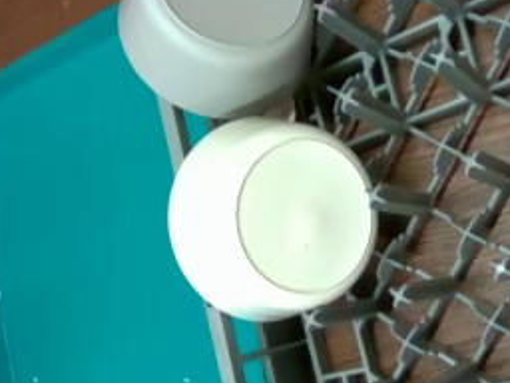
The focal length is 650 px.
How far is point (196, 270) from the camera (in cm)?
34.3
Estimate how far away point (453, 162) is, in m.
0.395
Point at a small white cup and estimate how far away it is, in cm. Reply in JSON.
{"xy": [271, 218], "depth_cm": 33.0}
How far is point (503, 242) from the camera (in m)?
0.385
